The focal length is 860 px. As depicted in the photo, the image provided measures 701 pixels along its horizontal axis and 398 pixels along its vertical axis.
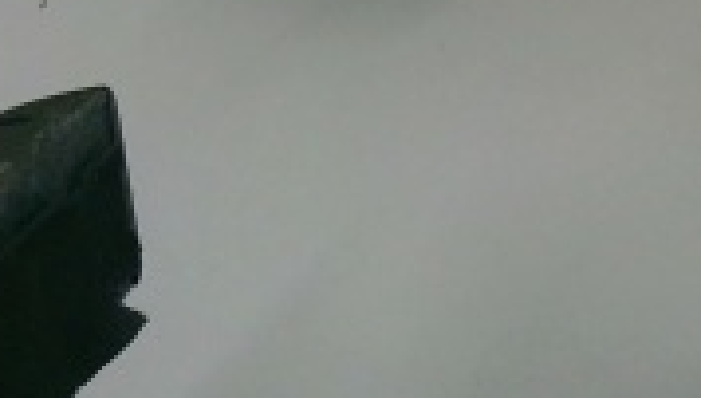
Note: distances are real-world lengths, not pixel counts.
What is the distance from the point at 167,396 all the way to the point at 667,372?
9.5cm

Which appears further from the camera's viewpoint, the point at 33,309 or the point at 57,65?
the point at 57,65

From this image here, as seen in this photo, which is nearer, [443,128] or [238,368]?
[238,368]

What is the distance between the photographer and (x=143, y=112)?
0.242m

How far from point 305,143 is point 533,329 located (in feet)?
0.267

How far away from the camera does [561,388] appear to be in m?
0.153

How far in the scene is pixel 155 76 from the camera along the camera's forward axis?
0.832 feet

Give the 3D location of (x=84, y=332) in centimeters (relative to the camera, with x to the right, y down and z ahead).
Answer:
(-2.6, 1.3, 9.0)

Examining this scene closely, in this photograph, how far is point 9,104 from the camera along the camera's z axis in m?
0.259

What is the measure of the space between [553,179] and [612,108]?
0.027 meters

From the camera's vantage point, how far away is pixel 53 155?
86 mm

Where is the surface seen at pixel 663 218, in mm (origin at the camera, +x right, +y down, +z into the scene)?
(66, 4, 174)

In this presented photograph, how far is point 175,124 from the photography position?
0.235 metres

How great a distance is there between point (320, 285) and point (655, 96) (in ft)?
0.303

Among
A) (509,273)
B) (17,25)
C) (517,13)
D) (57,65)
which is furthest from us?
(17,25)

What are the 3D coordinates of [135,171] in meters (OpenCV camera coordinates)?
(-0.053, -0.007, 0.224)

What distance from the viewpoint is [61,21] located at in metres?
0.289

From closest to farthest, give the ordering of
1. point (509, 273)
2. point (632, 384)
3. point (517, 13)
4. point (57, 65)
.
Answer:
point (632, 384)
point (509, 273)
point (517, 13)
point (57, 65)

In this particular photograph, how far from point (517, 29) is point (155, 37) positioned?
0.365ft

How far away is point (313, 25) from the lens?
0.255 m

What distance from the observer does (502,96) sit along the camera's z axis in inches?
8.39

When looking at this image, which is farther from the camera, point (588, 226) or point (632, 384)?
point (588, 226)

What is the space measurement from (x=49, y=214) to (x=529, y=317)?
0.344 feet
